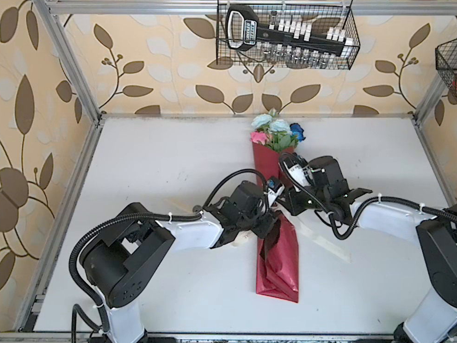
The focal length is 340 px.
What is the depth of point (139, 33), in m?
1.02
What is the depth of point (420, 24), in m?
0.99
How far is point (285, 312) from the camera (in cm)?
82.2
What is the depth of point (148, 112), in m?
1.26
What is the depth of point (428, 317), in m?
0.58
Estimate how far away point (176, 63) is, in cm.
109.0
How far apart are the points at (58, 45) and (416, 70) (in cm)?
111.9
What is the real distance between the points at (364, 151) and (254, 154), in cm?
37.2
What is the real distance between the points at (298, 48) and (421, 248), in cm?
56.2
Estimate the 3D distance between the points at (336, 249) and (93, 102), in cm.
94.8
